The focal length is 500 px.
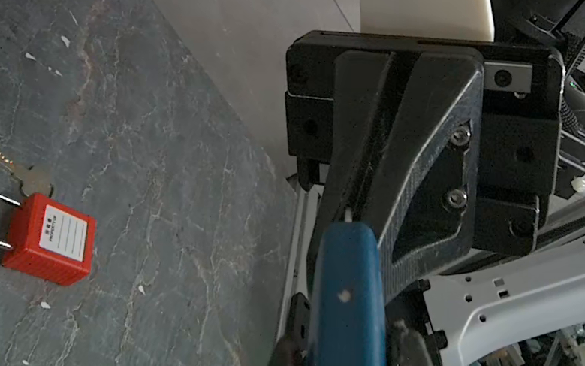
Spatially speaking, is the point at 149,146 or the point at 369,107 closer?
the point at 369,107

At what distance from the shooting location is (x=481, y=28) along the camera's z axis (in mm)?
168

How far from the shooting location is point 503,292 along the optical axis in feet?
1.419

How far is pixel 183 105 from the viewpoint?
566 millimetres

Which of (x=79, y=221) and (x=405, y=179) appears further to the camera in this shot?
(x=79, y=221)

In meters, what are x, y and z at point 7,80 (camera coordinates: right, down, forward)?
(-0.200, -0.072, 0.378)

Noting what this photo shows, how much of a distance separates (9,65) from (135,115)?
0.120 m

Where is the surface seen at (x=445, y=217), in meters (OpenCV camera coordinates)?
(0.051, 0.010, 0.166)

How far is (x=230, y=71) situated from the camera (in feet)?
2.295

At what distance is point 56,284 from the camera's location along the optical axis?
351 millimetres

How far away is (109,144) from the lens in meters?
0.439

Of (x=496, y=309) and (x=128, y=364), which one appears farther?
(x=496, y=309)

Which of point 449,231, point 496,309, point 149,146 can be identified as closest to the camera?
point 449,231

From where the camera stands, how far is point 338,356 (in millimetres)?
81

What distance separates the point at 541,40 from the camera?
224 mm

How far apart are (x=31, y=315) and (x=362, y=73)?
26.2cm

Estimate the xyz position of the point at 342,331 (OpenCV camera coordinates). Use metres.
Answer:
(0.009, 0.021, 0.084)

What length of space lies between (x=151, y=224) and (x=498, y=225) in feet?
1.077

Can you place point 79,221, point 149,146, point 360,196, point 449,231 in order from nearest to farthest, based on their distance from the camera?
point 360,196
point 449,231
point 79,221
point 149,146

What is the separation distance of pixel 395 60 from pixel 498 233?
0.069 metres

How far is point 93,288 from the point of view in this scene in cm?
37.4

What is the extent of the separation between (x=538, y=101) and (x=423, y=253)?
0.064 metres

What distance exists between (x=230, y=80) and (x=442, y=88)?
1.921ft
